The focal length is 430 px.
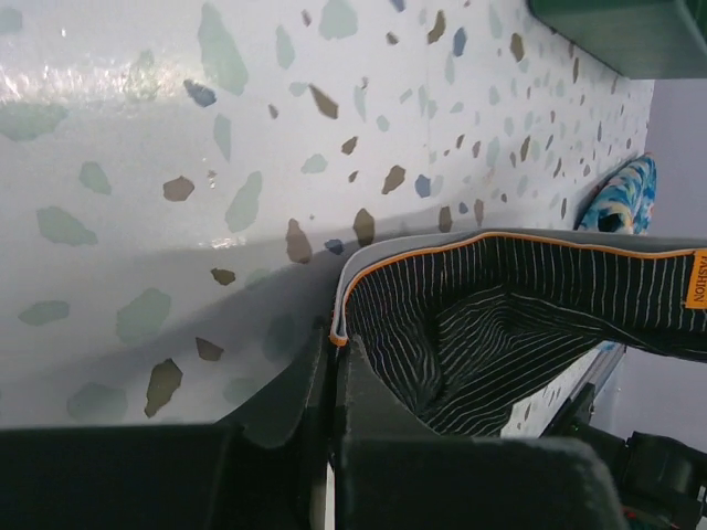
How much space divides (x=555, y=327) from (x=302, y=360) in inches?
7.17

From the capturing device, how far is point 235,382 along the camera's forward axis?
17.2 cm

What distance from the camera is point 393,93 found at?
205mm

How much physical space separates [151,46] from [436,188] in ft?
0.530

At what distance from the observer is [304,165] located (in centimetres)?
17.5

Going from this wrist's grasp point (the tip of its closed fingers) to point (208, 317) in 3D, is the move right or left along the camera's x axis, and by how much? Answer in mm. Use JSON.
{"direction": "left", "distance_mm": 48}

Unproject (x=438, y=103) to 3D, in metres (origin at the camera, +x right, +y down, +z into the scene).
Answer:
(0.042, -0.089, 0.231)

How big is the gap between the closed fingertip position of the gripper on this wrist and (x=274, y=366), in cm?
5.0

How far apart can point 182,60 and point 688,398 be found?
88.2 cm

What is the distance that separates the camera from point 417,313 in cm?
22.5

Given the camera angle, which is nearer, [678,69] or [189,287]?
[189,287]

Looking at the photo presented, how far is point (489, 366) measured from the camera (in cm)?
25.3

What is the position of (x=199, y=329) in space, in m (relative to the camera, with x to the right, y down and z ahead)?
(-0.059, 0.022, 0.156)

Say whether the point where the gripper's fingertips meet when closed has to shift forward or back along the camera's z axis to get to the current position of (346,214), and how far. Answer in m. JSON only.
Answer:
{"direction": "forward", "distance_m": 0.051}

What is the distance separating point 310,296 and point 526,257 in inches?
4.70

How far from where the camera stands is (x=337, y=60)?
0.580 ft

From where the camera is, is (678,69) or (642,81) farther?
(642,81)

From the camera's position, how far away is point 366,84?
0.191 m

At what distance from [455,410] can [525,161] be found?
192mm

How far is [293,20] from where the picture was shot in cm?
15.8

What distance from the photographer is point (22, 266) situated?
11.4 cm

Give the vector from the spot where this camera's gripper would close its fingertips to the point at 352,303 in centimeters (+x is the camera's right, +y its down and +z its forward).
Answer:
(0.5, -1.0, 3.7)

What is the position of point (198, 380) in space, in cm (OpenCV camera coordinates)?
(-6.1, 4.2, 16.0)

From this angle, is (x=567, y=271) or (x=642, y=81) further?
(x=642, y=81)

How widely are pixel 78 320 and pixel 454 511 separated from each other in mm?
133

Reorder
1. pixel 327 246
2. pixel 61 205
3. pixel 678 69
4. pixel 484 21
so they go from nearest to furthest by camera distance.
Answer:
pixel 61 205, pixel 327 246, pixel 484 21, pixel 678 69

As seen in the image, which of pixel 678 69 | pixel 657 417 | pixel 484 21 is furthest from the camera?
pixel 657 417
